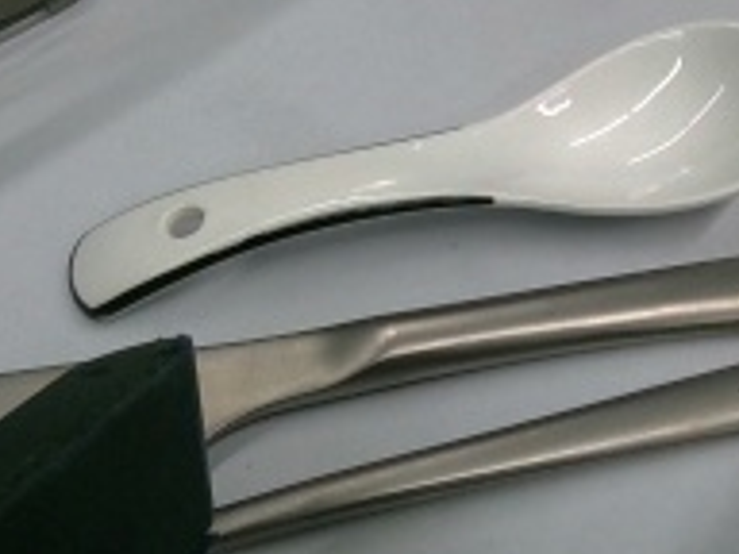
Work out which of the surface at (x=113, y=67) and the surface at (x=236, y=194) is closer to the camera. Reply in plain English.
The surface at (x=236, y=194).

Judge whether the surface at (x=694, y=509) lies more than 2 inches away from the camera.
Yes

Depth to the surface at (x=698, y=455), please. Answer in inches. Reply in plain English.
Roughly 4.9 inches.

